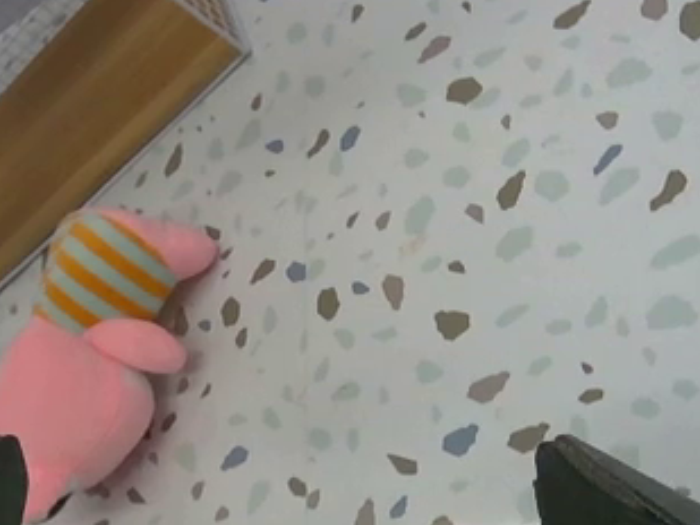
Where along the depth axis is the spot at pixel <338, 148>, counting from the camera?
around 20.1 in
am i right that the spot at pixel <91, 437> is further from camera than the spot at pixel <105, 62>
Reply YES or NO.
NO
When you look at this picture and think about how far things are from the camera, which would you say is nearer, the spot at pixel <209, 182> or the spot at pixel <533, 324>?
the spot at pixel <533, 324>
The spot at pixel <383, 145> vs the spot at pixel <680, 383>, which is nearer the lens?
the spot at pixel <680, 383>
how far between the spot at pixel <91, 437> and the spot at pixel <105, 62>
around 13.1 in
